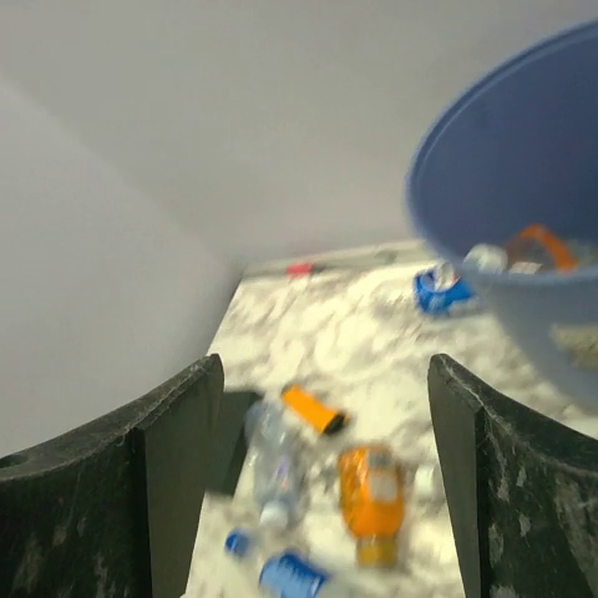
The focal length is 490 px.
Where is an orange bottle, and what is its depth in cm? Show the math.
Position in the image: (370, 474)
Edge pixels: (368, 444), (377, 565)
Apparent span = sqrt((377 - 368)^2 + (565 - 444)^2) = 121 px
Real span ≈ 11.7 cm
Depth = focal length * real span / apparent span = 490 * 11.7 / 121 = 47.4 cm
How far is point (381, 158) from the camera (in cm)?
63.6
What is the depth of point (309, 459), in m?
0.633
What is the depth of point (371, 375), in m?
0.654
